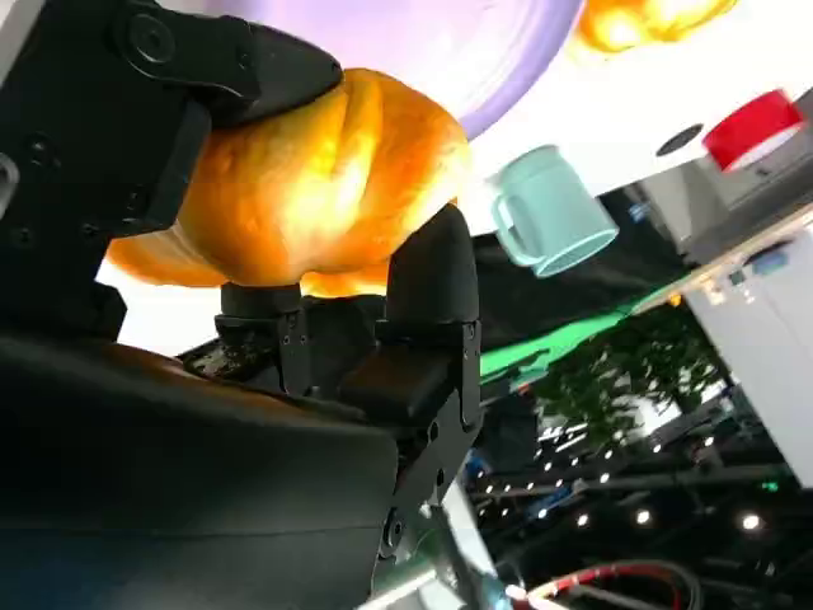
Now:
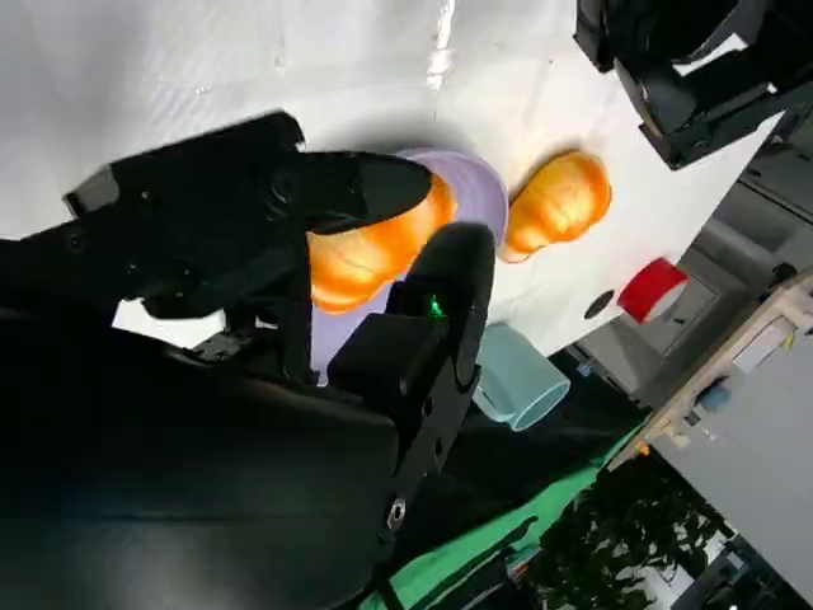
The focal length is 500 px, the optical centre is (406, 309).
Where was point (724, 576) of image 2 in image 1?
[711, 415]
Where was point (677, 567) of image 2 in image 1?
[671, 403]
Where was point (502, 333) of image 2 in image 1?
[548, 161]
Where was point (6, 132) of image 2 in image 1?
out of view
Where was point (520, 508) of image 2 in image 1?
[533, 342]
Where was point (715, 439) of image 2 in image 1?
[753, 301]
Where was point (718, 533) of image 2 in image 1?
[720, 381]
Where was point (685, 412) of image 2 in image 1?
[731, 270]
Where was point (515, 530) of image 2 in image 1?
[525, 358]
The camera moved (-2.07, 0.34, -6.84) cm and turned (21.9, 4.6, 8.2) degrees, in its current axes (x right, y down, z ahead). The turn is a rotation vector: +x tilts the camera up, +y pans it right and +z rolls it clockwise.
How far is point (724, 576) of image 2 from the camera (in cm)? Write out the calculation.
Same point in image 1: (711, 415)
Lens distortion: small
Without the rotation = (711, 415) rotated by (-21.9, -4.6, -8.2) degrees = (726, 581)
Shift in y = 581 - 576 = 5 px, too small to triangulate
Depth ≈ 375.6 cm
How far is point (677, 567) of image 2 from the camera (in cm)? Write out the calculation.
Same point in image 1: (671, 403)
Lens distortion: small
Without the rotation = (671, 403) rotated by (-21.9, -4.6, -8.2) degrees = (681, 574)
Shift in y = 574 - 567 = 7 px, too small to triangulate
Depth ≈ 391.2 cm
